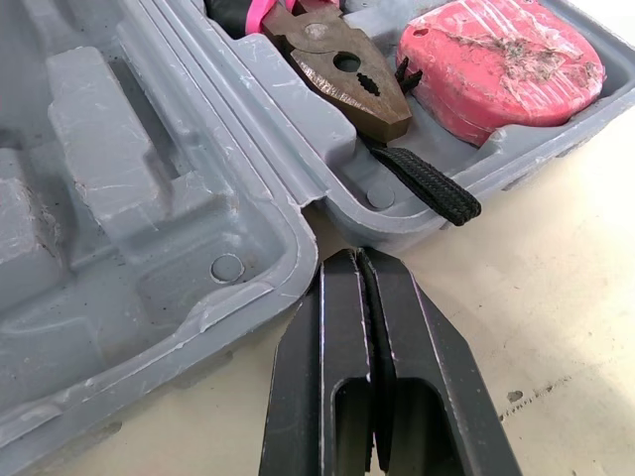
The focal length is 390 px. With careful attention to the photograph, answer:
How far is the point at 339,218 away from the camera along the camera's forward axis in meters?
0.096

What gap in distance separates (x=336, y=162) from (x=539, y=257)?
7.0 cm

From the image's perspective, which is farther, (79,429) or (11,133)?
(11,133)

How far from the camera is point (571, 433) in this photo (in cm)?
9.9

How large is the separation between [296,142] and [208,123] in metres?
0.023

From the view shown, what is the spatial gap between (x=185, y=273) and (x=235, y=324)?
0.105 ft

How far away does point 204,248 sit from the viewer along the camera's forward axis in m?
0.105

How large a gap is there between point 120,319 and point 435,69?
108mm

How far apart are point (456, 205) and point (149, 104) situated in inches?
3.76

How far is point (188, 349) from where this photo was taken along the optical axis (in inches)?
2.95

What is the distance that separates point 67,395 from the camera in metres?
0.069

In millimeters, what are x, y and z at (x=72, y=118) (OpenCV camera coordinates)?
(-65, -33, 100)

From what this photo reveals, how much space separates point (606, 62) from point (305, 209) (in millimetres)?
100

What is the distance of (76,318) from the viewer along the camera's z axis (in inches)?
3.74

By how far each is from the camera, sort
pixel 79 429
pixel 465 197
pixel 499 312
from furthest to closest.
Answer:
pixel 499 312 > pixel 465 197 > pixel 79 429

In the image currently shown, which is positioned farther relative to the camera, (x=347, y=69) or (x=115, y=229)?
(x=347, y=69)

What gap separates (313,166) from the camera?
0.097 metres

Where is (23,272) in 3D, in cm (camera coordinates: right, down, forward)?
(-6.7, 0.7, 8.6)

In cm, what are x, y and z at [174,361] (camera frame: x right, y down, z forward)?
(-2.8, 2.3, 7.4)

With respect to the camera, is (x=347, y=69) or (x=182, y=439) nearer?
(x=182, y=439)

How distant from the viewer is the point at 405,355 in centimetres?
5.9

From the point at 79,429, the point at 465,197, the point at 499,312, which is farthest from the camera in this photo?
the point at 499,312

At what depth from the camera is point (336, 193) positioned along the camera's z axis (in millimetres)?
95
